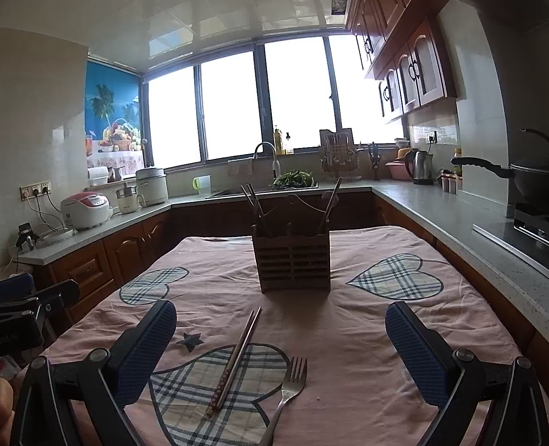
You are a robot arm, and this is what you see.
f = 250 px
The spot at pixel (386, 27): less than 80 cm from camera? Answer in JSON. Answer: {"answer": false}
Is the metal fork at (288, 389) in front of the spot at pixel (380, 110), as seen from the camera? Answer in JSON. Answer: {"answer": true}
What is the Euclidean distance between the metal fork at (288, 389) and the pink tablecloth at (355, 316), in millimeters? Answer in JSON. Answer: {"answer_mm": 177}
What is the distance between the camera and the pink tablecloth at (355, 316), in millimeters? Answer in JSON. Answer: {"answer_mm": 377}
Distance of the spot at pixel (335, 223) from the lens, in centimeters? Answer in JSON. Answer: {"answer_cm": 159.6}
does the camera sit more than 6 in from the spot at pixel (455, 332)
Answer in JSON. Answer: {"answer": true}
